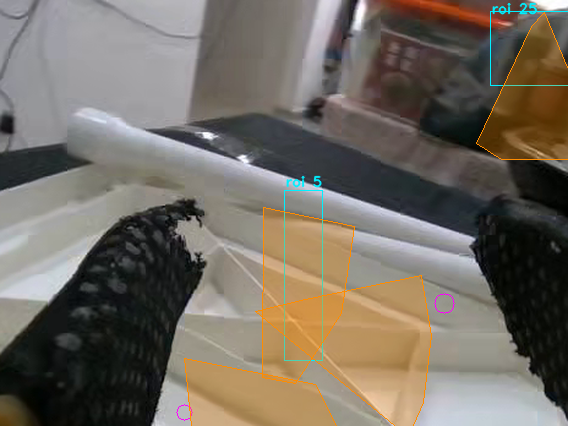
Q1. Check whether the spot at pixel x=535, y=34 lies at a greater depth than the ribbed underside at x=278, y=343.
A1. Yes.

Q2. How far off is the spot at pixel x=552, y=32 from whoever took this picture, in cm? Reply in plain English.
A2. It's 92 centimetres away.

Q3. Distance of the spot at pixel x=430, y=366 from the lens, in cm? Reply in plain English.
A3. The spot at pixel x=430, y=366 sits about 28 centimetres away.

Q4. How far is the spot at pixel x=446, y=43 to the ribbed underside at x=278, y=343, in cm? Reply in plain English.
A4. Just about 90 centimetres.

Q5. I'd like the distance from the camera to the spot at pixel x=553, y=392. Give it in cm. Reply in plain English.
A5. Approximately 8 centimetres.

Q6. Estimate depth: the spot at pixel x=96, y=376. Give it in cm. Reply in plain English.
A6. Its depth is about 6 centimetres.

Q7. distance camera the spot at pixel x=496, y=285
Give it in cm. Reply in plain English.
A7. Somewhere near 9 centimetres.

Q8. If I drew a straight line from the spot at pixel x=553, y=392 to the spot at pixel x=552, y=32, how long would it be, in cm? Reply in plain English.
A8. Estimated: 104 centimetres.

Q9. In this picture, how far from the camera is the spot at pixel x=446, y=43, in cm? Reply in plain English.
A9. About 98 centimetres from the camera.

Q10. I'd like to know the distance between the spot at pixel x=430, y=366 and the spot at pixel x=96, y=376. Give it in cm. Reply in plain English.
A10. ~25 centimetres

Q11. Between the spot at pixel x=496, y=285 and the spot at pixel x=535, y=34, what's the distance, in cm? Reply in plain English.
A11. Close to 101 centimetres.

